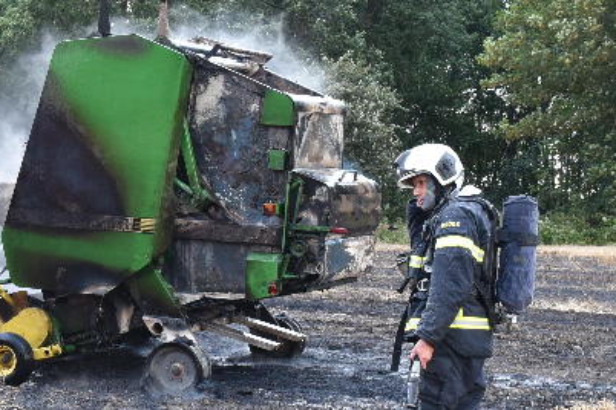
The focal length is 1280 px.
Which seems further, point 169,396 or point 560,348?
point 560,348

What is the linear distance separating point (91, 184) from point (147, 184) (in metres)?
0.46

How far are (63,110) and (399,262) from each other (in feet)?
11.6

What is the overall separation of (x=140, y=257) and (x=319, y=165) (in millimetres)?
1640

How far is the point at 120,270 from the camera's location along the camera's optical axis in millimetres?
9641

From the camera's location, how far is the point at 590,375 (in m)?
11.5

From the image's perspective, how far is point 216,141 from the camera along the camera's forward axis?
9.78 meters

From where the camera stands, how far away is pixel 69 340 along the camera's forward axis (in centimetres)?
1005

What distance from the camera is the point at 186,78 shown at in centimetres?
960

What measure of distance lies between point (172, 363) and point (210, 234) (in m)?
1.03

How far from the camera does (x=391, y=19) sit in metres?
45.9

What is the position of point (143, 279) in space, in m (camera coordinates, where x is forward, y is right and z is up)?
(9.75, -1.26, -0.57)

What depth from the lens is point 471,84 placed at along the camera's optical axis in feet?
155

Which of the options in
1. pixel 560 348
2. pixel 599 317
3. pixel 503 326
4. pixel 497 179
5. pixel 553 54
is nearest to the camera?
pixel 503 326

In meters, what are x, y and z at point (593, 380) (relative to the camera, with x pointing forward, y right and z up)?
(11.27, 2.47, -1.52)

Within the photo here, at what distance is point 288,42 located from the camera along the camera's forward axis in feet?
130

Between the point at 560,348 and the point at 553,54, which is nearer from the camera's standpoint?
the point at 560,348

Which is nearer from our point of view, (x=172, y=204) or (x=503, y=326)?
(x=503, y=326)

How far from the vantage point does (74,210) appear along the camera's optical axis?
972 centimetres

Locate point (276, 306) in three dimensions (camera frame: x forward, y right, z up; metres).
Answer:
(16.60, -0.41, -1.32)

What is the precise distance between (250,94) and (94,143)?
4.09 ft

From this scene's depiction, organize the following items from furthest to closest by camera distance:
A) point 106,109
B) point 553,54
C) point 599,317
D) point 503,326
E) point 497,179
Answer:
point 497,179 → point 553,54 → point 599,317 → point 106,109 → point 503,326

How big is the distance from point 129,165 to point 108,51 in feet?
2.93
